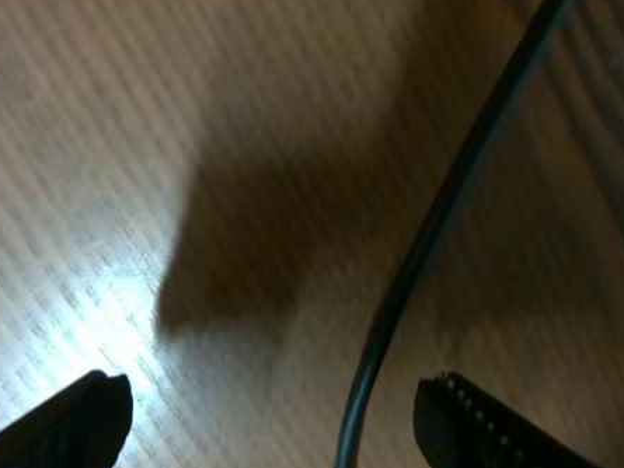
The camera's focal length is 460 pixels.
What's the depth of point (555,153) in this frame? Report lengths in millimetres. 110 millimetres.
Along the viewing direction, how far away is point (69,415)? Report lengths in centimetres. 7.3 centimetres.
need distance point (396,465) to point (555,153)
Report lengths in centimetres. 8.8 centimetres.
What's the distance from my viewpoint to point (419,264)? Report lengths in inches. 4.4 inches.
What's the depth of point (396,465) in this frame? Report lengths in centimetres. 12.2 centimetres.
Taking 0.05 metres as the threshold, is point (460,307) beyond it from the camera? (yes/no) Yes.
